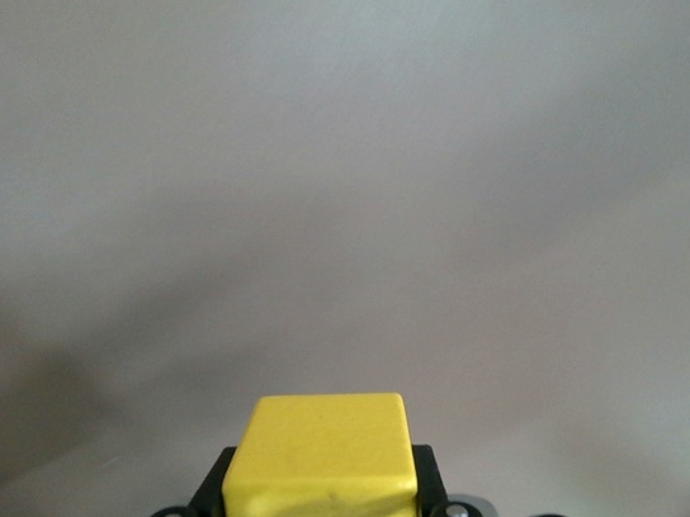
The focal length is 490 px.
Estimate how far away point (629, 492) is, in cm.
46.8
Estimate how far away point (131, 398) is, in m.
0.365
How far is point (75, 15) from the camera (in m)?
0.283
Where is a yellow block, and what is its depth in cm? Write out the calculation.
Pixel: (321, 485)
Opposite edges: (223, 493), (415, 493)
Apparent size = 415 - 223 = 192 px
Actual size ≈ 4.7 cm
Distance from the camera = focal length * actual size / apparent size = 490 * 4.7 / 192 = 12.0 cm
